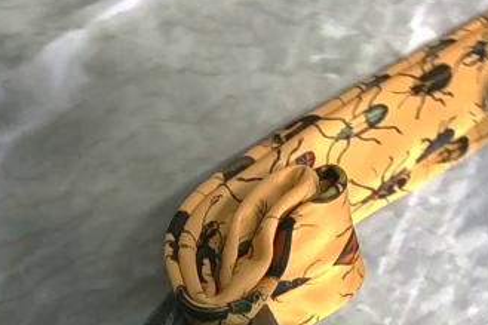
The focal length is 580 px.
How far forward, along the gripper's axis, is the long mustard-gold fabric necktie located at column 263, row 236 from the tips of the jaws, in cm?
0.8 cm
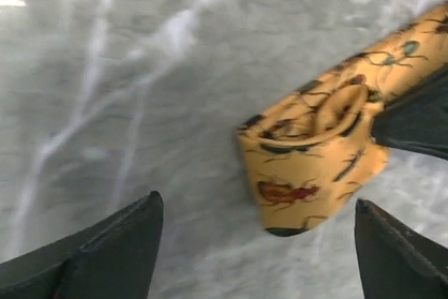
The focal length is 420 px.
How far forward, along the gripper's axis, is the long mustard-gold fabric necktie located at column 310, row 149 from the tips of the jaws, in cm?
2.7 cm
